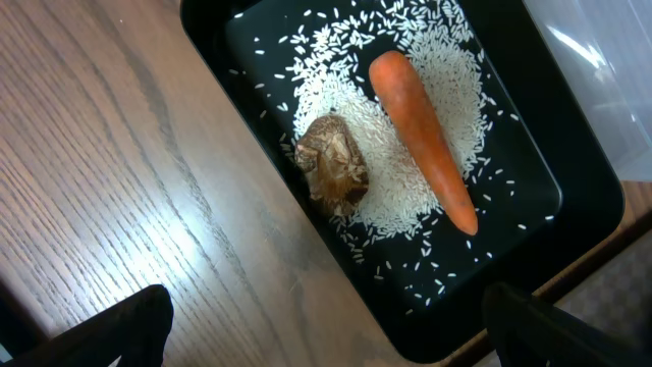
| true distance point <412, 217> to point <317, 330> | 10.8 cm |
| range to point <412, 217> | 24.2 cm |
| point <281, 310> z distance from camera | 23.6 cm |
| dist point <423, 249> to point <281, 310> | 11.2 cm |
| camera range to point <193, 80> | 22.0 cm |
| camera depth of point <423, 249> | 24.5 cm |
